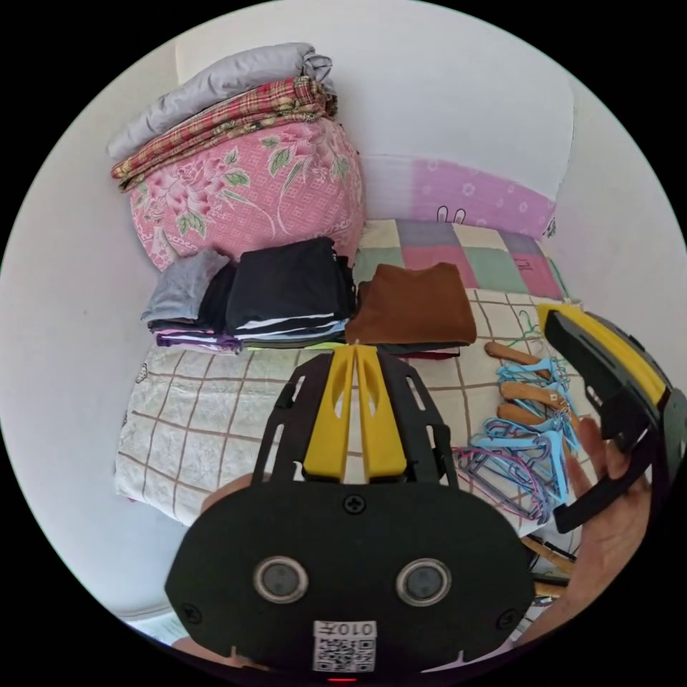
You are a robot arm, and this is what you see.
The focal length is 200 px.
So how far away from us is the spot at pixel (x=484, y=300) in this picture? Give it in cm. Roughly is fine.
roughly 86 cm
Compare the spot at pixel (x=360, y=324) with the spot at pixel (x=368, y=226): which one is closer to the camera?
the spot at pixel (x=360, y=324)
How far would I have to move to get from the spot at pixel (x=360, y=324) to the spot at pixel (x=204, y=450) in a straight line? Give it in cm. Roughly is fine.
roughly 75 cm
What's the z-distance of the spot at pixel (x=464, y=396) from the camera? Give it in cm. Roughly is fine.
roughly 64 cm
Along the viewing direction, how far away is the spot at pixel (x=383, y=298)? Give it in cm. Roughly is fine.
roughly 65 cm
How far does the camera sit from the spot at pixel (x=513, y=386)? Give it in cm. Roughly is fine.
roughly 58 cm
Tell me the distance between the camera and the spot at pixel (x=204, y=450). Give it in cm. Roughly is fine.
roughly 59 cm
